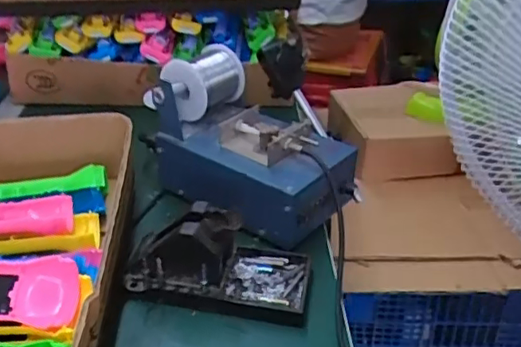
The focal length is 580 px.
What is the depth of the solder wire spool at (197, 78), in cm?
62.5
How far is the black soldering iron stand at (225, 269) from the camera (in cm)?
49.2
